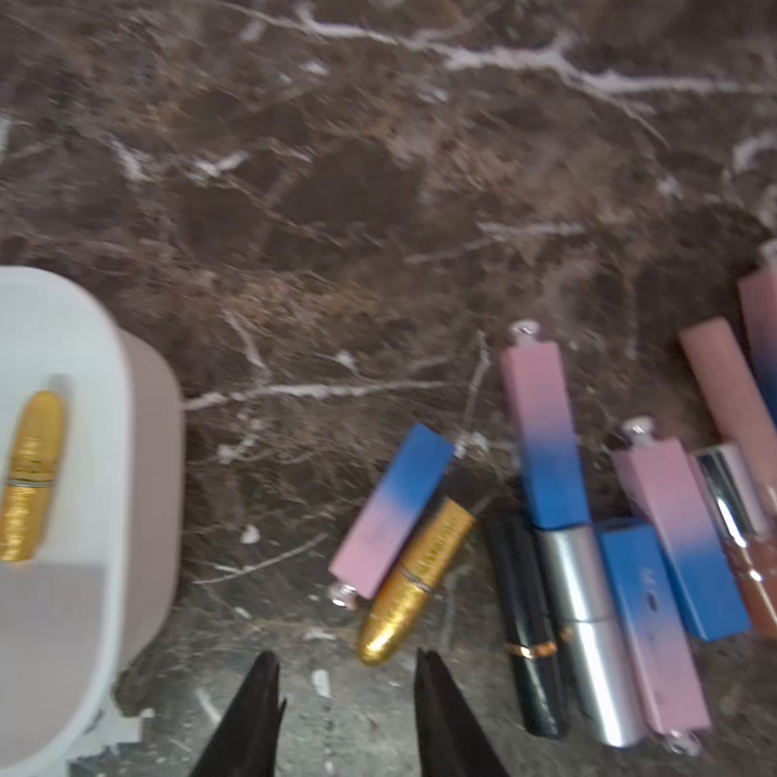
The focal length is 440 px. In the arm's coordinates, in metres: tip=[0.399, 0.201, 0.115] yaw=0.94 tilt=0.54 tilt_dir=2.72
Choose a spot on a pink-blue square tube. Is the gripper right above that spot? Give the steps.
Pink-blue square tube: at (388, 513)
Where the gripper would land: (371, 535)
Error right in the image ≈ 0.007 m
Error up in the image ≈ 0.008 m
Image right, in the arm's axes = (cos(yaw), sin(yaw)) = (cos(0.94), sin(0.94)) = (0.590, 0.808)
Image up, in the arm's axes = (-sin(yaw), cos(yaw)) = (-0.808, 0.590)
Move = error right × image right + error up × image up = 0.007 × (0.590, 0.808) + 0.008 × (-0.808, 0.590) = (-0.002, 0.010) m
New position = tip + move = (0.399, 0.201) + (-0.002, 0.010) = (0.397, 0.211) m
Distance to move = √((-0.002)² + 0.010²) = 0.010 m
Lined up (within 0.02 m)? 0.010 < 0.02, so yes
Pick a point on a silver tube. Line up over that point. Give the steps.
Silver tube: at (583, 619)
Where the gripper would land: (371, 535)
Error right in the image ≈ 0.082 m
Error up in the image ≈ -0.027 m
Image right, in the arm's axes = (cos(yaw), sin(yaw)) = (cos(0.94), sin(0.94)) = (0.590, 0.808)
Image up, in the arm's axes = (-sin(yaw), cos(yaw)) = (-0.808, 0.590)
Move = error right × image right + error up × image up = 0.082 × (0.590, 0.808) + (-0.027) × (-0.808, 0.590) = (0.070, 0.050) m
New position = tip + move = (0.399, 0.201) + (0.070, 0.050) = (0.469, 0.251) m
Distance to move = √(0.070² + 0.050²) = 0.086 m
Lined up before the move (within 0.02 m)? 0.086 ≥ 0.02, so no
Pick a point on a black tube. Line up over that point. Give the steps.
Black tube: at (531, 632)
Where the gripper would land: (371, 535)
Error right in the image ≈ 0.063 m
Error up in the image ≈ -0.033 m
Image right, in the arm's axes = (cos(yaw), sin(yaw)) = (cos(0.94), sin(0.94)) = (0.590, 0.808)
Image up, in the arm's axes = (-sin(yaw), cos(yaw)) = (-0.808, 0.590)
Move = error right × image right + error up × image up = 0.063 × (0.590, 0.808) + (-0.033) × (-0.808, 0.590) = (0.064, 0.031) m
New position = tip + move = (0.399, 0.201) + (0.064, 0.031) = (0.463, 0.232) m
Distance to move = √(0.064² + 0.031²) = 0.071 m
Lined up before the move (within 0.02 m)? 0.071 ≥ 0.02, so no
